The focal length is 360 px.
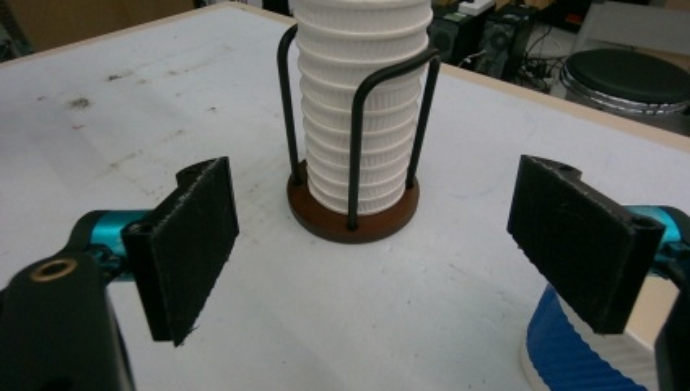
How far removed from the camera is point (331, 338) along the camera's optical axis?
20.8 centimetres

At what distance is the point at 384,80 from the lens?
0.588 ft

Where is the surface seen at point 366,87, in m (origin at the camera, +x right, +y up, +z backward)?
(0.011, 0.054, -0.178)

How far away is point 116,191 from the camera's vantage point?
297 millimetres

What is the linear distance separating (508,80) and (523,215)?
1926 mm

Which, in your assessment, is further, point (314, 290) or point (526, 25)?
point (526, 25)

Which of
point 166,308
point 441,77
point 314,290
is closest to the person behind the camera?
point 166,308

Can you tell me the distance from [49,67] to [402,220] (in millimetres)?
524

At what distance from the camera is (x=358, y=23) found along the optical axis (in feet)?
0.568

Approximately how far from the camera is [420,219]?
277 millimetres

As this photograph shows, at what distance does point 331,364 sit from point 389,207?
11.8 cm

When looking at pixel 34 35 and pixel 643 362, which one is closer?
pixel 643 362

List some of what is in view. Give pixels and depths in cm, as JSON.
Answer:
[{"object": "cup", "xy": [572, 352], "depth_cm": 15.3}]

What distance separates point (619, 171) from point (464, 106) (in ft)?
0.528

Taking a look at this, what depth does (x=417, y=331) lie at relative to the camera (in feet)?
0.693

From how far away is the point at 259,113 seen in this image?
1.273 feet

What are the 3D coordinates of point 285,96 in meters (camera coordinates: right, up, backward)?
(-0.040, 0.066, -0.237)

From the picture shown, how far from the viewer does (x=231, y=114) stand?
1.266 ft
